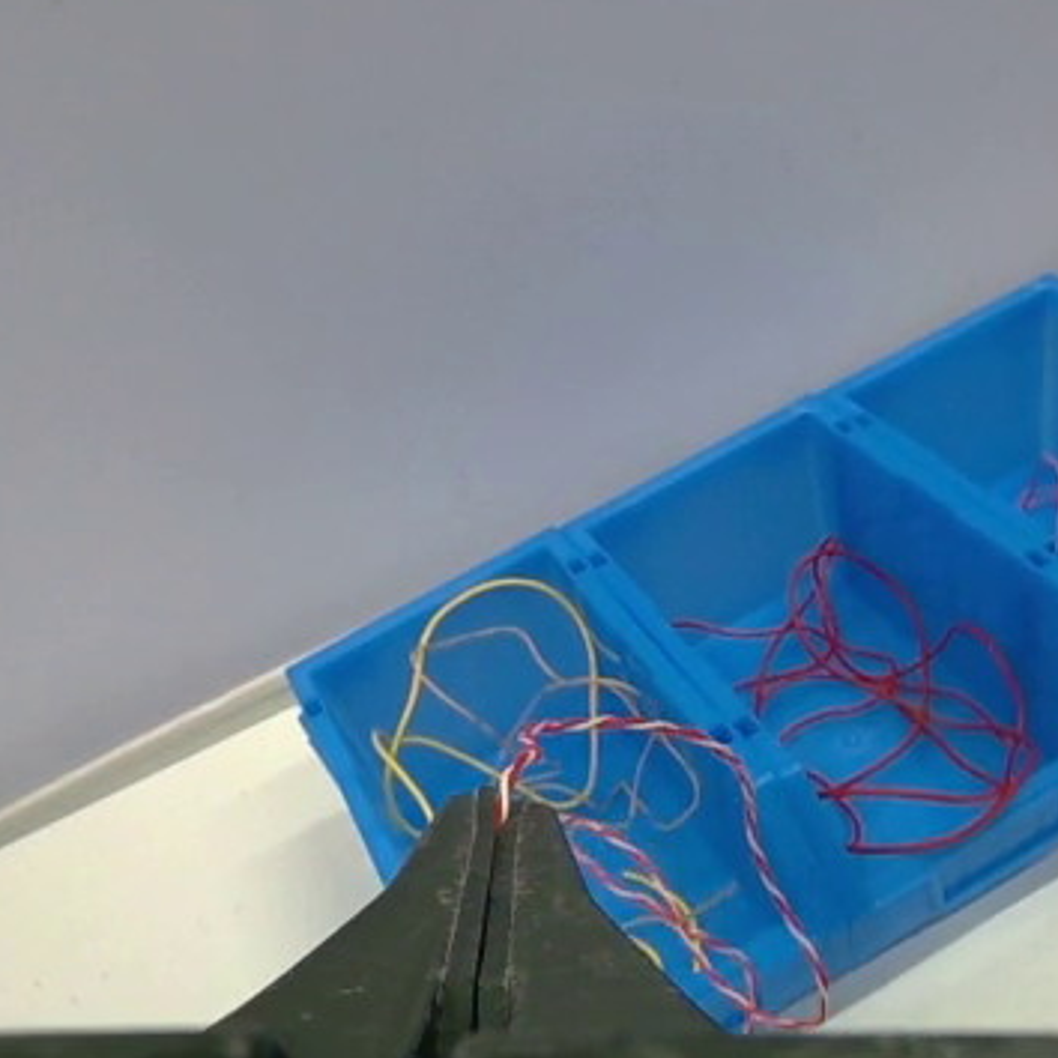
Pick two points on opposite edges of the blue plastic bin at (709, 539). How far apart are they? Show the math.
Real size ≈ 24.8 cm
Opposite edges: (746, 434), (1011, 871)
Size in pixels = sqrt((1011 - 746)^2 + (871 - 434)^2) = 511 px
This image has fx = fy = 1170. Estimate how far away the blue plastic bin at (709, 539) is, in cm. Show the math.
Distance from the camera = focal length * real size / size in pixels = 1170 * 24.8 / 511 = 56.8 cm
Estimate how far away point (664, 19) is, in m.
0.596
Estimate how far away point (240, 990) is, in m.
0.579
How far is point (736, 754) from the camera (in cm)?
45.2
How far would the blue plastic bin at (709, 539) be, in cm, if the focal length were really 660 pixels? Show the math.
Distance from the camera = focal length * real size / size in pixels = 660 * 24.8 / 511 = 32.0 cm
